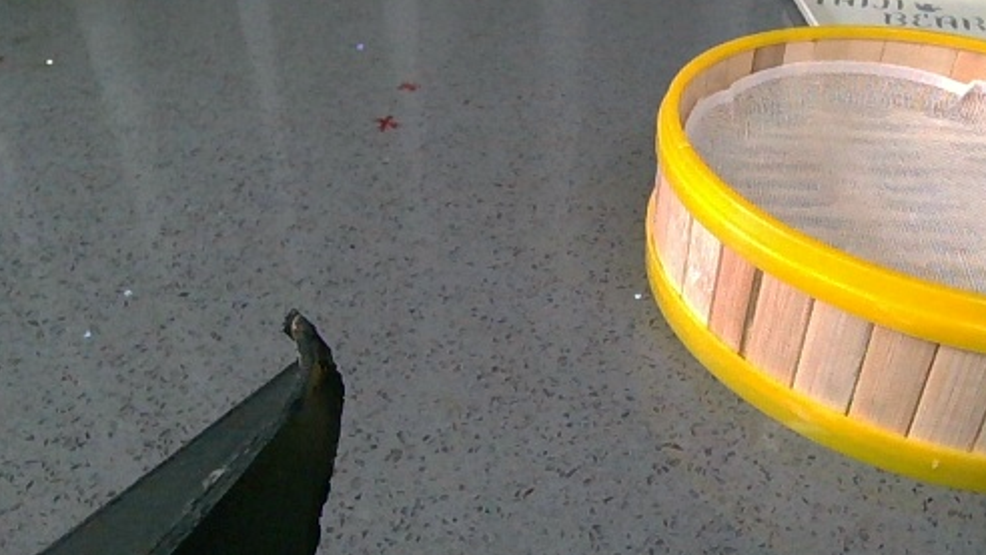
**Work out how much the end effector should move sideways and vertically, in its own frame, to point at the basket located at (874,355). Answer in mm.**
71 mm to the right; 81 mm down.

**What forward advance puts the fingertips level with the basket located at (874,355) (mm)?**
Roughly 99 mm.

